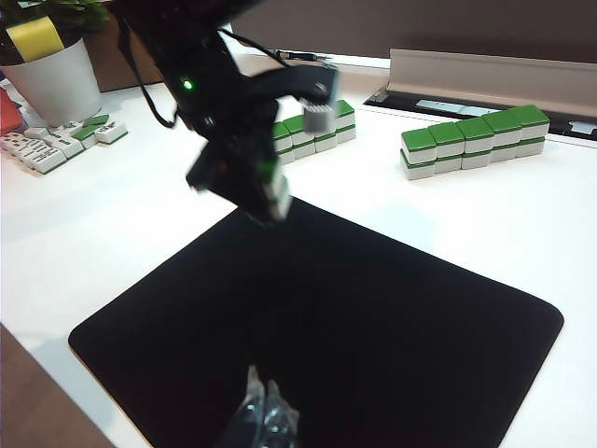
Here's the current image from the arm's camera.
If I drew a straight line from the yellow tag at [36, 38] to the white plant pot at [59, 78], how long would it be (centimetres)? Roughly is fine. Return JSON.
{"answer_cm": 7}

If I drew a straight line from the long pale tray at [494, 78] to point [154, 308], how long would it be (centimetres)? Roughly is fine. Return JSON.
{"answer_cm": 57}

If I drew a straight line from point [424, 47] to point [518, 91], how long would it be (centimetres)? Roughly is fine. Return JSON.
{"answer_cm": 17}

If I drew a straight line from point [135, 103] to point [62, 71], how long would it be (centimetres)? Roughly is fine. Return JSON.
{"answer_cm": 15}

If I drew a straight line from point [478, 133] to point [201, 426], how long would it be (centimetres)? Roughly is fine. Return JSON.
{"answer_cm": 42}

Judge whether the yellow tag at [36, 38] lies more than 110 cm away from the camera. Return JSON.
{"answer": false}

